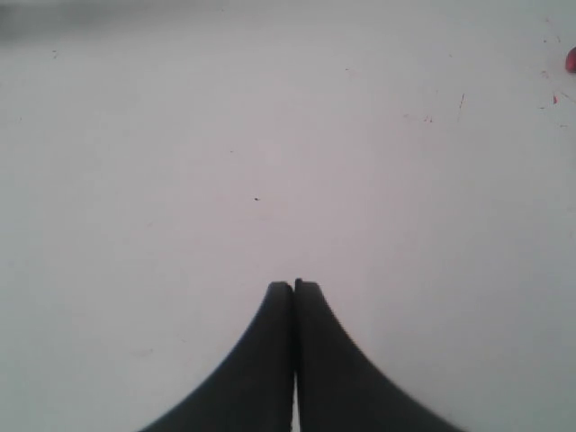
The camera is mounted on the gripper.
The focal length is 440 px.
Which one is deeper in the image, the red stamp near (571, 60) or the spot at (391, 209)? -> red stamp near (571, 60)
How far away does the spot at (479, 180) sit from the point where this was shot, in cm? Digits only. -> 28.2
Which has the larger distance to the camera, the spot at (419, 285) or the spot at (274, 219)? -> spot at (274, 219)
Between the spot at (166, 255) and the spot at (135, 112), which is further from where the shot was taken? -> spot at (135, 112)
For the log: distance between the spot at (319, 146) and the red stamp near (571, 60), in cm? Digits only. -> 21.0
The spot at (319, 146): less than 60 cm from camera? -> yes
